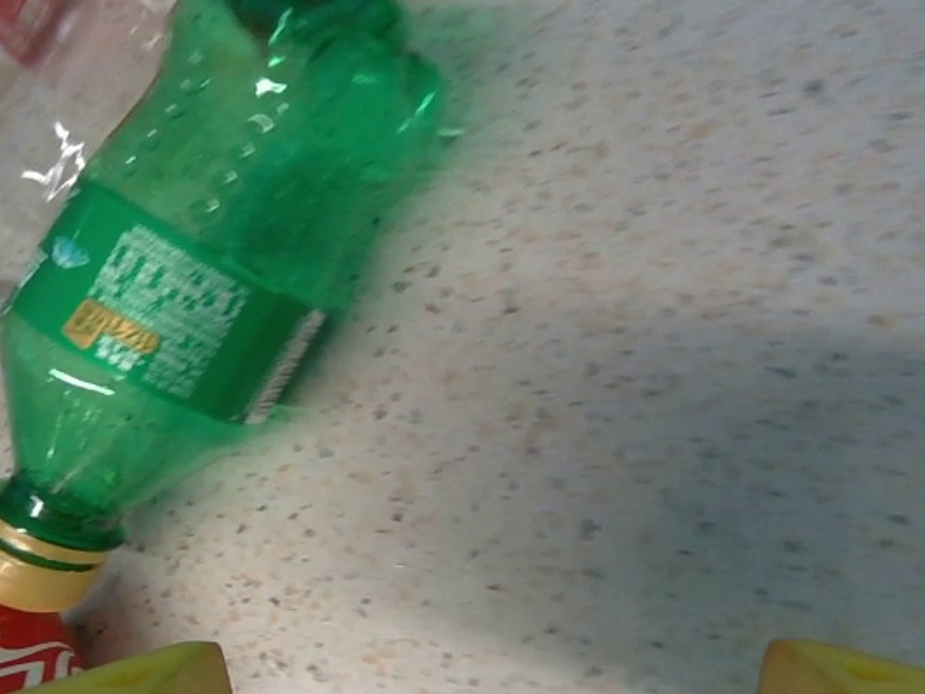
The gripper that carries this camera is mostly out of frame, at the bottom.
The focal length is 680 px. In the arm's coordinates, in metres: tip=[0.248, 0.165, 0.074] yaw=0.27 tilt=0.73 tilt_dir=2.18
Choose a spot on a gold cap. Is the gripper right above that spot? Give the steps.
Gold cap: pixel (30, 587)
Where the gripper would land: (575, 636)
Gap right in the image ≈ -0.120 m
Gap up in the image ≈ 0.012 m
Image right, in the arm's axes = (cos(yaw), sin(yaw)) = (cos(0.27), sin(0.27)) = (0.964, 0.267)
Image up, in the arm's axes = (-sin(yaw), cos(yaw)) = (-0.267, 0.964)
Move = gap right × image right + gap up × image up = -0.120 × (0.964, 0.267) + 0.012 × (-0.267, 0.964) = (-0.119, -0.020) m
New position = tip + move = (0.248, 0.165) + (-0.119, -0.020) = (0.129, 0.145) m
Distance to move = √((-0.119)² + (-0.020)²) = 0.121 m
Lined up (within 0.02 m)? 0.121 ≥ 0.02, so no
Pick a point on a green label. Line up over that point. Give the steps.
Green label: pixel (122, 287)
Where the gripper would land: (575, 636)
Gap right in the image ≈ -0.077 m
Gap up in the image ≈ 0.070 m
Image right, in the arm's axes = (cos(yaw), sin(yaw)) = (cos(0.27), sin(0.27)) = (0.964, 0.267)
Image up, in the arm's axes = (-sin(yaw), cos(yaw)) = (-0.267, 0.964)
Move = gap right × image right + gap up × image up = -0.077 × (0.964, 0.267) + 0.070 × (-0.267, 0.964) = (-0.093, 0.047) m
New position = tip + move = (0.248, 0.165) + (-0.093, 0.047) = (0.155, 0.212) m
Distance to move = √((-0.093)² + 0.047²) = 0.104 m
Already lined up (within 0.02 m)? 0.104 ≥ 0.02, so no
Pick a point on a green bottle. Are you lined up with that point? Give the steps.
Green bottle: pixel (207, 244)
Where the gripper would land: (575, 636)
Gap right in the image ≈ -0.063 m
Gap up in the image ≈ 0.081 m
Image right, in the arm's axes = (cos(yaw), sin(yaw)) = (cos(0.27), sin(0.27)) = (0.964, 0.267)
Image up, in the arm's axes = (-sin(yaw), cos(yaw)) = (-0.267, 0.964)
Move = gap right × image right + gap up × image up = -0.063 × (0.964, 0.267) + 0.081 × (-0.267, 0.964) = (-0.082, 0.061) m
New position = tip + move = (0.248, 0.165) + (-0.082, 0.061) = (0.166, 0.226) m
Distance to move = √((-0.082)² + 0.061²) = 0.102 m
Lined up (within 0.02 m)? 0.102 ≥ 0.02, so no
